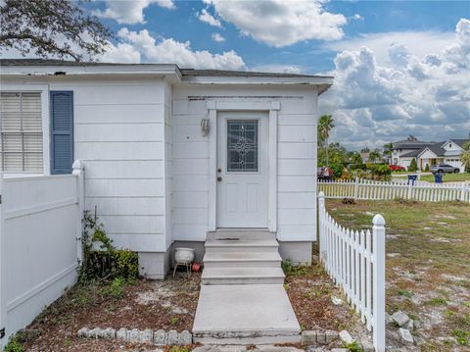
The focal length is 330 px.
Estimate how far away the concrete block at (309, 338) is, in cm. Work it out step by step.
Edges: (301, 337), (316, 337)
Actual span: about 14.8 cm
Apparent span = 316 - 301 = 15 px
Depth = focal length * actual span / apparent span = 330 * 14.8 / 15 = 325.6 cm
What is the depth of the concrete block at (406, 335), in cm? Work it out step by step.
Edges: (402, 327), (409, 344)
Actual span: about 16.8 cm
Apparent span = sqrt((409 - 402)^2 + (344 - 327)^2) = 18 px
Depth = focal length * actual span / apparent span = 330 * 16.8 / 18 = 308.0 cm
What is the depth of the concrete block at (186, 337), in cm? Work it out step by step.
Edges: (185, 330), (185, 344)
Actual span: about 13.6 cm
Apparent span = 344 - 330 = 14 px
Depth = focal length * actual span / apparent span = 330 * 13.6 / 14 = 320.6 cm
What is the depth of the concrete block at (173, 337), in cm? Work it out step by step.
Edges: (172, 330), (172, 344)
Actual span: about 13.8 cm
Apparent span = 344 - 330 = 14 px
Depth = focal length * actual span / apparent span = 330 * 13.8 / 14 = 325.3 cm
